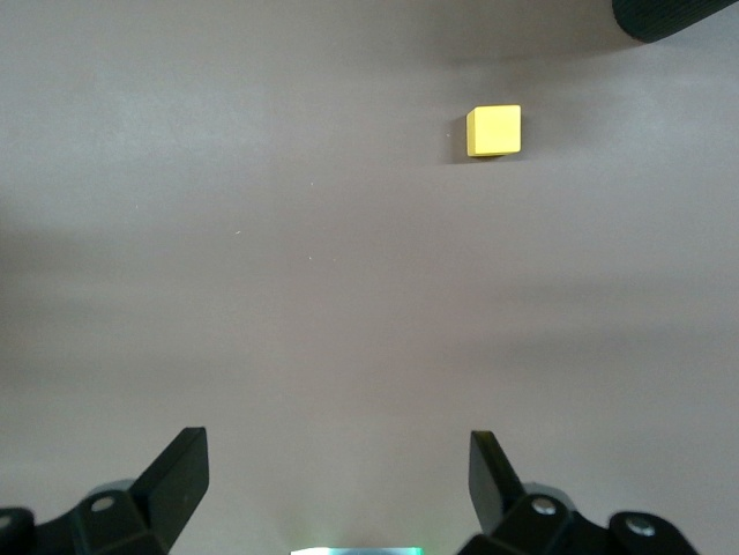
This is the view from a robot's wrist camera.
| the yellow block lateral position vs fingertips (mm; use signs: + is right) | 146 |
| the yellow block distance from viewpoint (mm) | 484 |
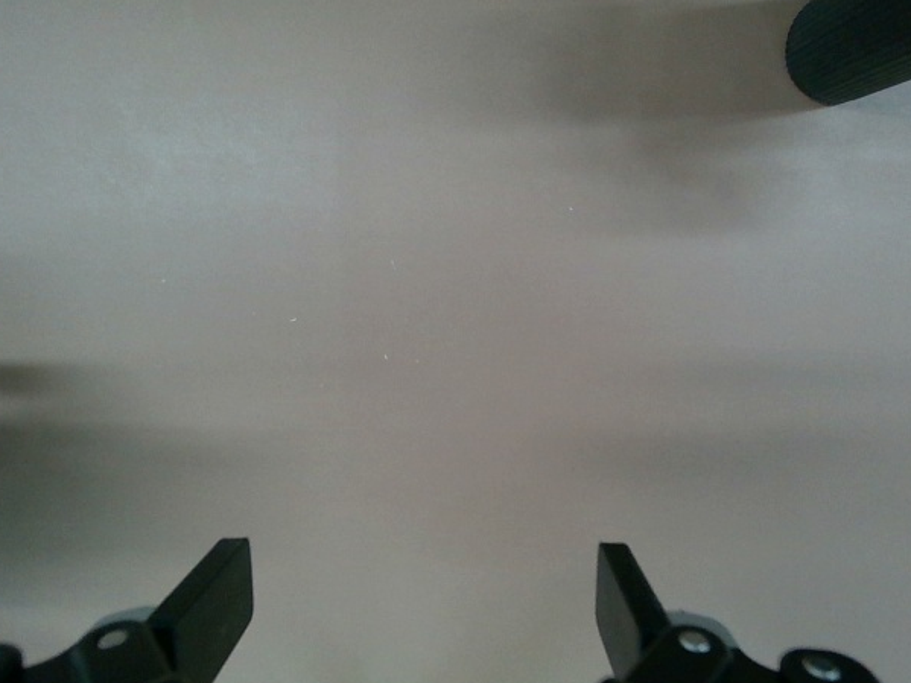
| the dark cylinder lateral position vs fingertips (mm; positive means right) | 284 |
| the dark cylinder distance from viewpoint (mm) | 388 |
